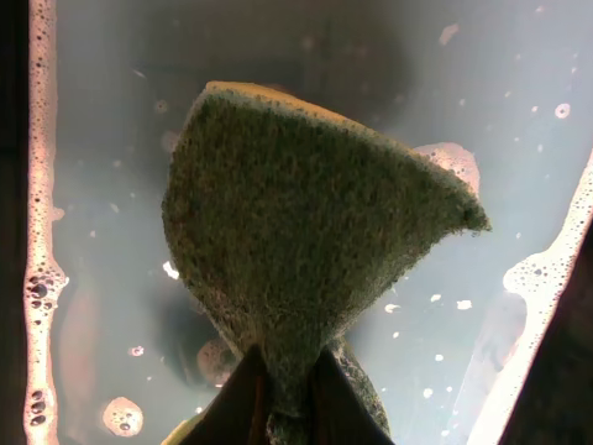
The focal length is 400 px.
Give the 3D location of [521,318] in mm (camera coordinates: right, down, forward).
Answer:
(84, 36, 150)

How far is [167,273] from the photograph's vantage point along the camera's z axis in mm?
128

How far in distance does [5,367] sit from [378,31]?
15.8cm

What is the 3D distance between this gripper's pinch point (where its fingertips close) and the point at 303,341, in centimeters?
1.6

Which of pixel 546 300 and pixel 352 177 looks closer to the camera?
pixel 352 177

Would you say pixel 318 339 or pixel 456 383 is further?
pixel 456 383

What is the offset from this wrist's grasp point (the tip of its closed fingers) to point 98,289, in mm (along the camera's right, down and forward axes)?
(-61, -12, 32)

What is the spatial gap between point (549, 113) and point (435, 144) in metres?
0.037

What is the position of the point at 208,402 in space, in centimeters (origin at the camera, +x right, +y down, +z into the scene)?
(-3.3, 6.6, 14.6)

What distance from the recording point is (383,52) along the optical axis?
116 mm

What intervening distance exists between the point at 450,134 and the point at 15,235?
5.36 inches

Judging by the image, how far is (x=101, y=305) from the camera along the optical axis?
0.423 ft

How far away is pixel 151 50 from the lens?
0.108m

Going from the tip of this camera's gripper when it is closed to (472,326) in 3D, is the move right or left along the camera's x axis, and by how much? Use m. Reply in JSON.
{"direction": "right", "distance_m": 0.068}

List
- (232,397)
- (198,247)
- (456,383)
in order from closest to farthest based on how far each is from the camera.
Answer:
(232,397), (198,247), (456,383)

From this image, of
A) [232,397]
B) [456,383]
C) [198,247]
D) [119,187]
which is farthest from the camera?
[456,383]

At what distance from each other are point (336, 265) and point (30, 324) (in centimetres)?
10.7

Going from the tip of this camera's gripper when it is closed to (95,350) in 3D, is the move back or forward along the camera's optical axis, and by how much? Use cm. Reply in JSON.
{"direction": "forward", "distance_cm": 3.8}

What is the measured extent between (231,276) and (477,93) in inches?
3.63

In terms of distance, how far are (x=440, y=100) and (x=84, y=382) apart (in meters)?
0.150

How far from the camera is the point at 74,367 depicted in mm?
135

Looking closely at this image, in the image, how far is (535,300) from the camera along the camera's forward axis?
0.148 meters

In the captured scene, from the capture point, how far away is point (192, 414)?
14.7cm

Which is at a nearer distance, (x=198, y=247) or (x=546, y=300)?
(x=198, y=247)

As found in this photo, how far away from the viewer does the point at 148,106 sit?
0.370 ft

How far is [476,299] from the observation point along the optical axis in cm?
14.5

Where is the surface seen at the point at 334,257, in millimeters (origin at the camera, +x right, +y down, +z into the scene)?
(8, 8, 86)
